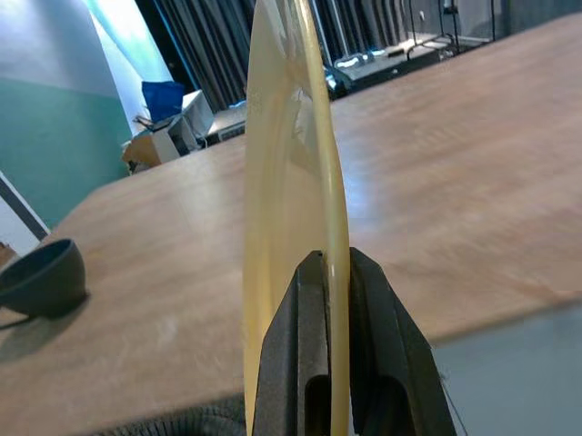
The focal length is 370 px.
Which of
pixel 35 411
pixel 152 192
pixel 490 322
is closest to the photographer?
pixel 490 322

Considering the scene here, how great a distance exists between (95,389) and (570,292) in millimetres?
362

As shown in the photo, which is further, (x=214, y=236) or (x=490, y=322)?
(x=214, y=236)

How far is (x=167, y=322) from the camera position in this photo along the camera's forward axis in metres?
0.351

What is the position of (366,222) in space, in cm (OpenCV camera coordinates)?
(7.6, 1.0, 37.3)

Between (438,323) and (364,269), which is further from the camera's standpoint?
(438,323)

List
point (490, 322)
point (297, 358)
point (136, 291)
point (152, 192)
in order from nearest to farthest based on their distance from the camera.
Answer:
point (297, 358) → point (490, 322) → point (136, 291) → point (152, 192)

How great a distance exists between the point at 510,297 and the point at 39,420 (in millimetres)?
379

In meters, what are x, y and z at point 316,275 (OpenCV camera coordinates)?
(0.006, 0.014, 0.085)

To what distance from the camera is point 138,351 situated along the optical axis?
1.079 feet

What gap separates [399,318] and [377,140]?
0.494m

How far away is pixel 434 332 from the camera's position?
0.238 meters

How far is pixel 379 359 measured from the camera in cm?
6.6

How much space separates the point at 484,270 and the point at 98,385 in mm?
325

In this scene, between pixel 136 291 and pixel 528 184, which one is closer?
pixel 528 184

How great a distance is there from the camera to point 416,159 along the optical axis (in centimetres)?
44.6

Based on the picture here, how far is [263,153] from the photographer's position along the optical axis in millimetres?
187

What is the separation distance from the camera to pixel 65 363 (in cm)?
35.7

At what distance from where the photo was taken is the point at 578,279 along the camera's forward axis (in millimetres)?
230

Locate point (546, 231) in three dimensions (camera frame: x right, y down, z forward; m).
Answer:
(0.190, 0.014, 0.273)

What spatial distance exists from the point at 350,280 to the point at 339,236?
1.0 cm

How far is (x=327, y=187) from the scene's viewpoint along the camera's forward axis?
0.263 ft

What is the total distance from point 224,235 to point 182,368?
0.643 feet
